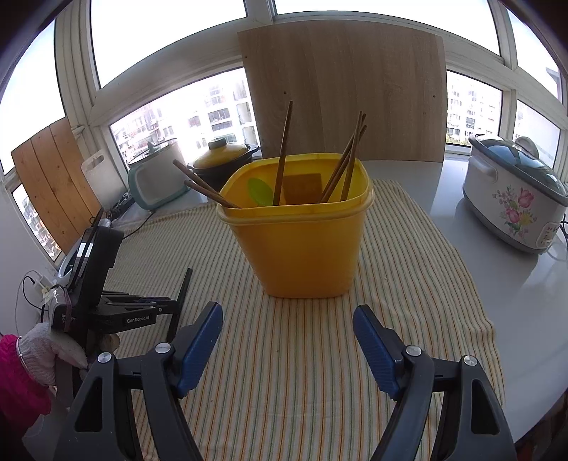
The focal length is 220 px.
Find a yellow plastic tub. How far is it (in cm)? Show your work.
Location: (300, 250)
Edge pixels: (230, 227), (362, 229)
Size in the image = √((362 − 230)² + (229 − 227)²) = 132 px
Physical size ≈ 11.6 cm
Distance from the camera = focal length × physical size / size in the image = 220 × 11.6 / 132 = 19.3 cm
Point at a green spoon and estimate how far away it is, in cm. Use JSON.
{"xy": [261, 192], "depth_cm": 25.7}
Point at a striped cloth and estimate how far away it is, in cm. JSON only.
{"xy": [287, 386], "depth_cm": 19.0}
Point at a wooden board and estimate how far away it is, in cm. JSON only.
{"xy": [336, 69], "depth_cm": 39.5}
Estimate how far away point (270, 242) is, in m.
0.192
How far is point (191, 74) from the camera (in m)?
0.437
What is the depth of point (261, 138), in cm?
53.6
